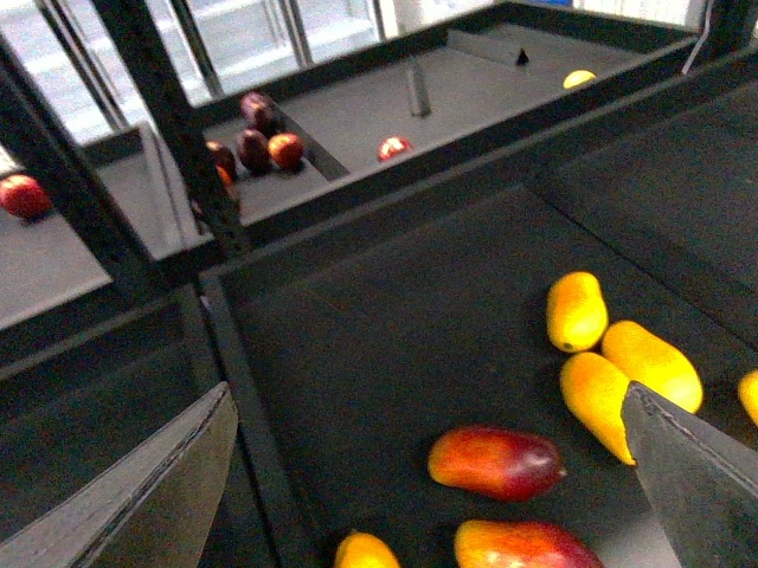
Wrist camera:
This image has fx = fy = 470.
the dark-red mango depth value - 42 centimeters.
the dark-red mango offset left or right - 9 centimeters to the right.
